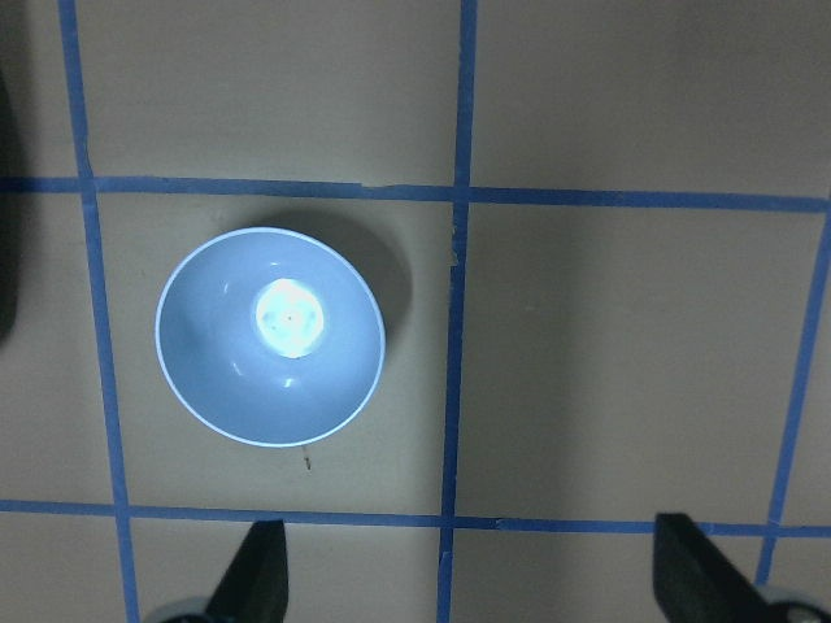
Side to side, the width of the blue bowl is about 135 mm.
